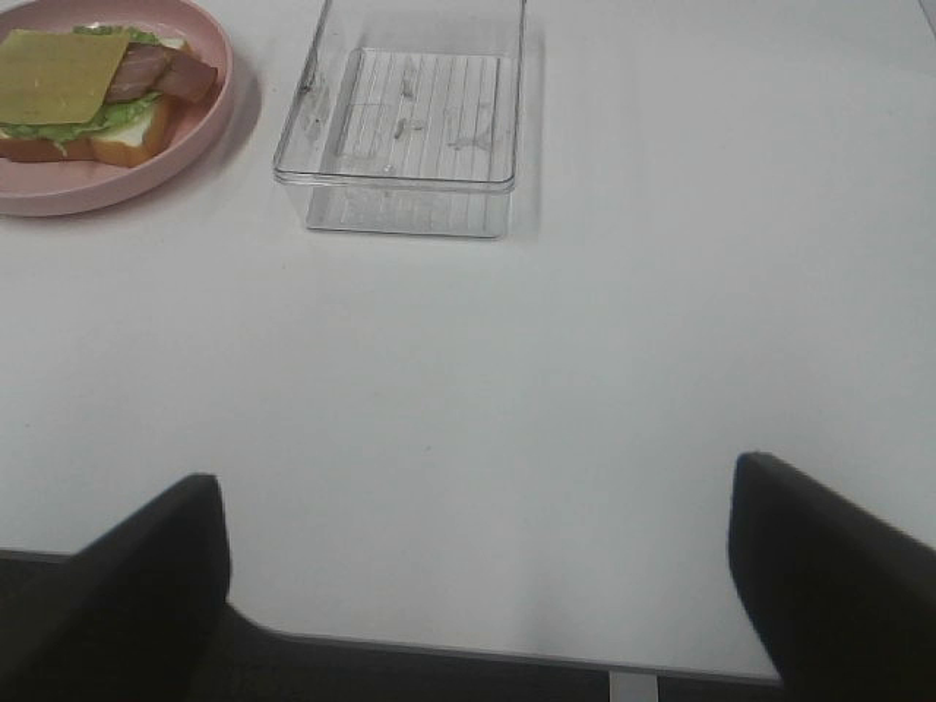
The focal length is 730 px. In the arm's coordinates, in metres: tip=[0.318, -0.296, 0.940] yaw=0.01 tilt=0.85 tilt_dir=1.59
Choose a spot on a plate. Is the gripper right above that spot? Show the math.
Plate: at (76, 186)
Spot straight below the gripper: (463, 635)
Gap right in the image ≈ -0.230 m
Gap up in the image ≈ 0.254 m
Image right, in the arm's axes = (cos(yaw), sin(yaw)) = (cos(0.01), sin(0.01)) = (1.000, 0.010)
Image up, in the arm's axes = (-sin(yaw), cos(yaw)) = (-0.010, 1.000)
Move = gap right × image right + gap up × image up = -0.230 × (1.000, 0.010) + 0.254 × (-0.010, 1.000) = (-0.233, 0.252) m
Goal = tip + move = (0.318, -0.296) + (-0.233, 0.252) = (0.085, -0.044) m
Distance to move = √((-0.233)² + 0.252²) = 0.343 m
Lined up (within 0.02 m)? 0.343 ≥ 0.02, so no
